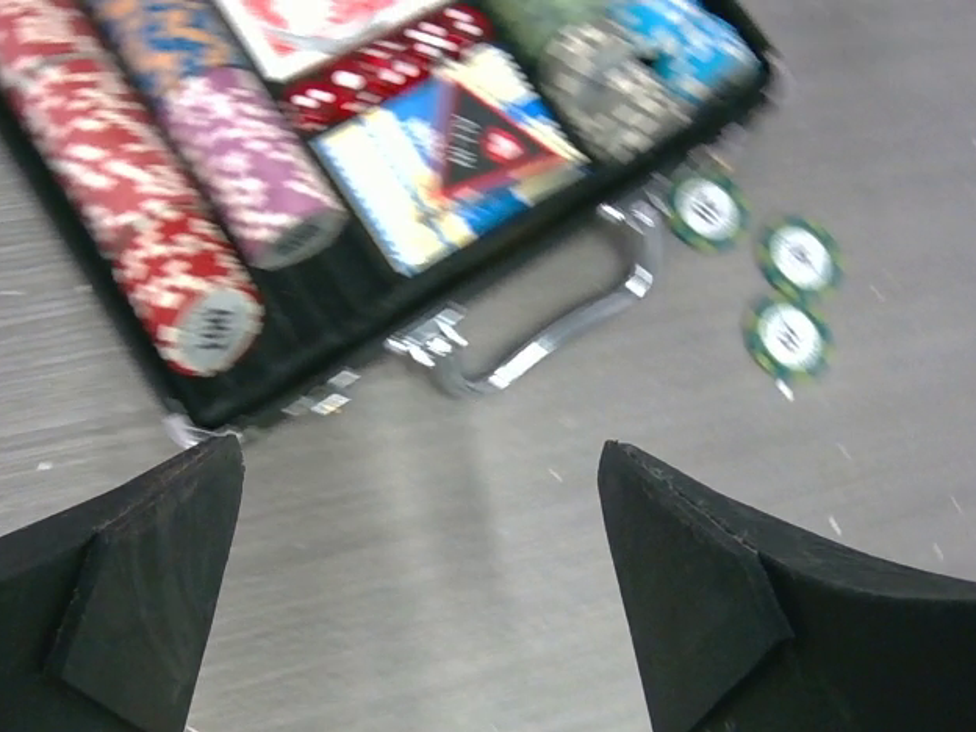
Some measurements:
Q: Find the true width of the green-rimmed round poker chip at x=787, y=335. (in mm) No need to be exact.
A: Edge to edge, the green-rimmed round poker chip at x=787, y=335 spans 43 millimetres.
